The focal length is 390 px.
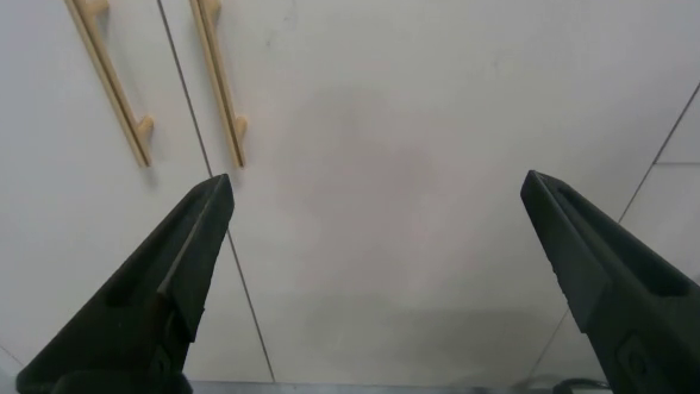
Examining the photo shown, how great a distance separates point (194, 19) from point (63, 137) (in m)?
0.16

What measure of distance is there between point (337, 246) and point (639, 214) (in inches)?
11.36

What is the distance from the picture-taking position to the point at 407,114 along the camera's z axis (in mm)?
290

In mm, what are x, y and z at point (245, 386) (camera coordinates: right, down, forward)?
(-171, 311, 626)

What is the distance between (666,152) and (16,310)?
72.2 centimetres

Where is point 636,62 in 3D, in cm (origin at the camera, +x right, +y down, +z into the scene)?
(19.7, -9.2, 26.2)

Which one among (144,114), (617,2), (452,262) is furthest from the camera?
(452,262)

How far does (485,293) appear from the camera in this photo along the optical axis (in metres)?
0.44

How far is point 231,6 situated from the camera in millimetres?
243

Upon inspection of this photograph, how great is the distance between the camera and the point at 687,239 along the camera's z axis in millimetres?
381

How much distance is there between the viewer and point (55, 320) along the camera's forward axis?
0.50 m

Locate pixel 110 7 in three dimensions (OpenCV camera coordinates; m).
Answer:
(-0.153, -0.121, 0.246)

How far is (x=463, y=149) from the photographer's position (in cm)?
30.9

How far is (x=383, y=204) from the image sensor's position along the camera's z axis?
0.35m

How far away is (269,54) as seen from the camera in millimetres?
262

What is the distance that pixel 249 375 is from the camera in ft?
1.99

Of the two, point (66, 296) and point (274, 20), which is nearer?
point (274, 20)

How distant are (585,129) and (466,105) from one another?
0.323 feet

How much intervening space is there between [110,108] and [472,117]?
0.28m

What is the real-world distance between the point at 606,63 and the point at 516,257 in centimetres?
20.6

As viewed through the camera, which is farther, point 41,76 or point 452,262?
point 452,262

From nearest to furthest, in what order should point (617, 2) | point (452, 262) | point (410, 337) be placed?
point (617, 2) < point (452, 262) < point (410, 337)
